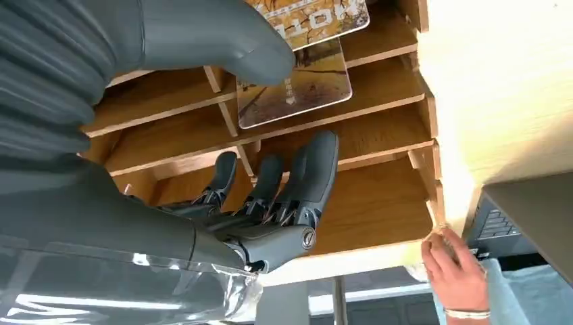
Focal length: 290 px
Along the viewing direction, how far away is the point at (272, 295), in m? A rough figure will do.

1.15

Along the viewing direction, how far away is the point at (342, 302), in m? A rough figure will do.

1.45

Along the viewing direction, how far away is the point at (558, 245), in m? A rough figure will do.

0.26

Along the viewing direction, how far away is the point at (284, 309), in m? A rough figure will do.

1.10

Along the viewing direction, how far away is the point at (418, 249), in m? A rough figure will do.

0.52

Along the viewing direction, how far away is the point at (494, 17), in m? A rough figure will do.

0.21

